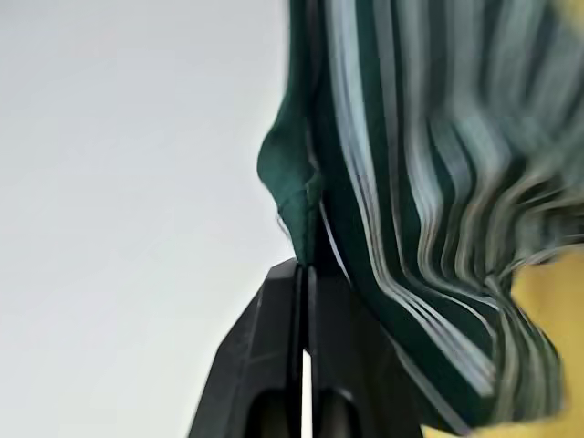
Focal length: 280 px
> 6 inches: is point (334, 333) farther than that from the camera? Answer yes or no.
no
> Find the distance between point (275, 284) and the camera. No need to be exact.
3 inches or so.
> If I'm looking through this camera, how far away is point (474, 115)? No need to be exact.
Maybe 7 inches.
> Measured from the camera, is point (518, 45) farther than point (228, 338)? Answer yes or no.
yes
